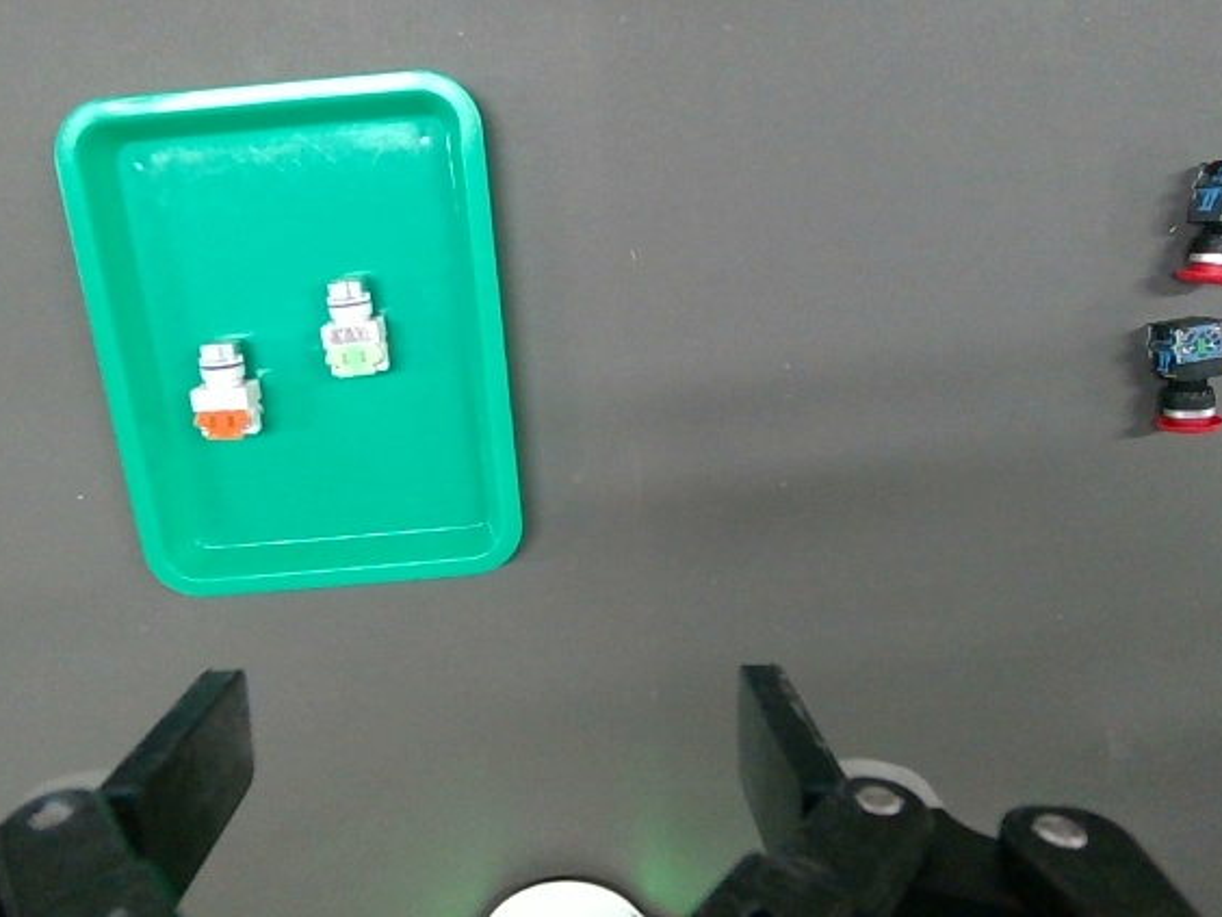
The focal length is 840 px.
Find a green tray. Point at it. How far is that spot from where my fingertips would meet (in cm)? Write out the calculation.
Where the fingertips would meet: at (497, 723), depth ≈ 16.4 cm
Green tray: at (219, 202), depth ≈ 54.3 cm
Ahead = object depth − fingertip depth = 54.3 − 16.4 = 37.9 cm
Right of the fingertips ≈ -20.4 cm
Down from the fingertips ≈ -19.4 cm
Distance = √(ahead² + right² + down²) = √(37.9² + (-20.4)² + (-19.4)²) = 47.2 cm
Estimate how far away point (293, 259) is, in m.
0.553
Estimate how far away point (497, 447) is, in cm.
56.8
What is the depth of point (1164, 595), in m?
0.629
